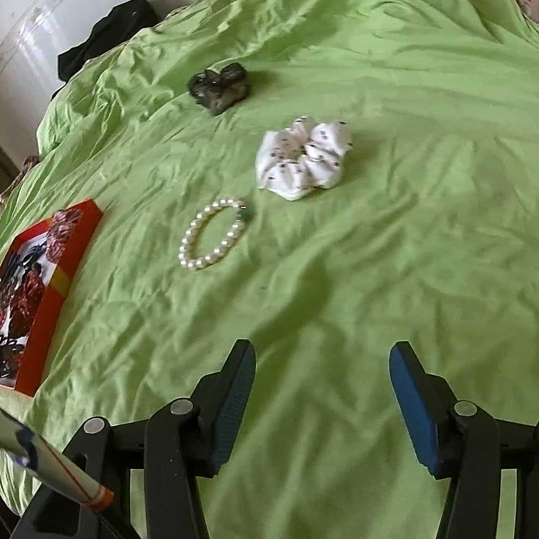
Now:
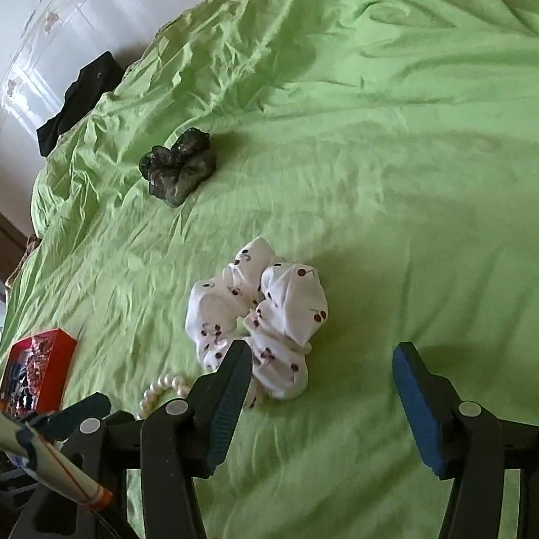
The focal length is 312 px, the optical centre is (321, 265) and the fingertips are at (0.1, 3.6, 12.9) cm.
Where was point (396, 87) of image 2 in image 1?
[393, 58]
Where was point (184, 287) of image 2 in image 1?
[234, 154]
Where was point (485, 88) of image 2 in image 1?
[454, 66]
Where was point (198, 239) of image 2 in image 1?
[243, 130]
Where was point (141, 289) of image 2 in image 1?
[191, 158]
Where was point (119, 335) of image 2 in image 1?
[162, 193]
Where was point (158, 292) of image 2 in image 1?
[209, 158]
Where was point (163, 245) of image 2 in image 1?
[208, 135]
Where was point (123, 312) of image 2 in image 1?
[167, 179]
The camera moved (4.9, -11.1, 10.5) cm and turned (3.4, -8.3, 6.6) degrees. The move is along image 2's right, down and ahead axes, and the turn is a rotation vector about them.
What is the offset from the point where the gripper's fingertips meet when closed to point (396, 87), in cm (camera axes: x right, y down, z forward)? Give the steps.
Same point in image 1: (393, 58)
Lens distortion: too large to triangulate
Depth ≈ 23.4 cm
Right of the camera ≈ 6.5 cm
Down from the camera ≈ -15.5 cm
Offset = (right, down, depth) - fingertips = (6.5, -15.5, 23.4) - (0.1, 3.6, 12.9) = (6.4, -19.1, 10.5) cm
Between the fingers? no
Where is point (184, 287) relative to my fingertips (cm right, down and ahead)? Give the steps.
Same point in image 1: (234, 154)
Lens distortion: too large to triangulate
Depth ≈ 23.1 cm
Right of the camera ≈ -10.9 cm
Down from the camera ≈ 1.7 cm
Offset = (right, down, depth) - fingertips = (-10.9, 1.7, 23.1) - (0.1, 3.6, 12.9) = (-11.0, -1.9, 10.2) cm
Between the fingers? no
